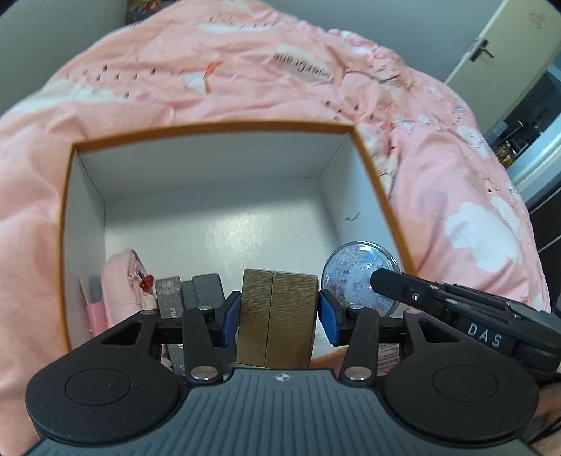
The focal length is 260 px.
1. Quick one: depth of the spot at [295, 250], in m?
0.325
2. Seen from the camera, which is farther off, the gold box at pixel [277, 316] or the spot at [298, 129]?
spot at [298, 129]
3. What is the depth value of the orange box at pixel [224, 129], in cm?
23.1
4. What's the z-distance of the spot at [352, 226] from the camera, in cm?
31.1
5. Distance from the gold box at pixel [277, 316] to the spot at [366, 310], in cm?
5.4
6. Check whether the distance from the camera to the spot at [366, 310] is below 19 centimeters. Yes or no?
Yes.
